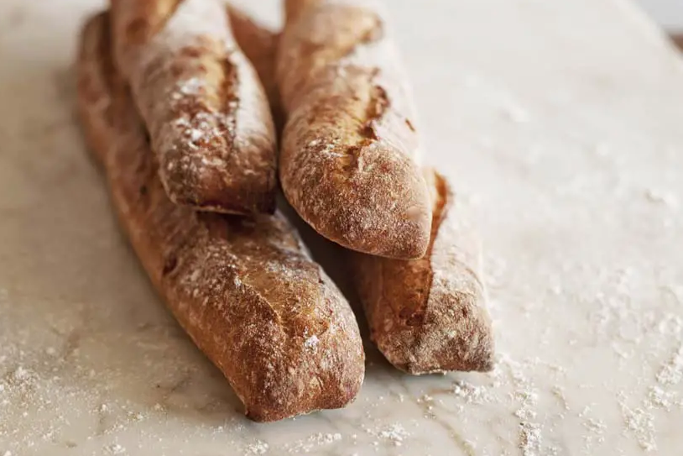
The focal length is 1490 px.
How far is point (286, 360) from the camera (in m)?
0.781
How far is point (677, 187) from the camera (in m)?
1.015
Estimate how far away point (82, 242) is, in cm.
94.9
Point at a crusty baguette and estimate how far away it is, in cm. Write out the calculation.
Pixel: (222, 266)
Opposite edges: (78, 65), (336, 407)
Size in pixels = sqrt((336 - 78)**2 + (407 - 65)**2) = 428 px
True size ~ 24.0 cm
Depth = focal length * true size / size in pixels = 1490 * 24.0 / 428 = 83.6 cm
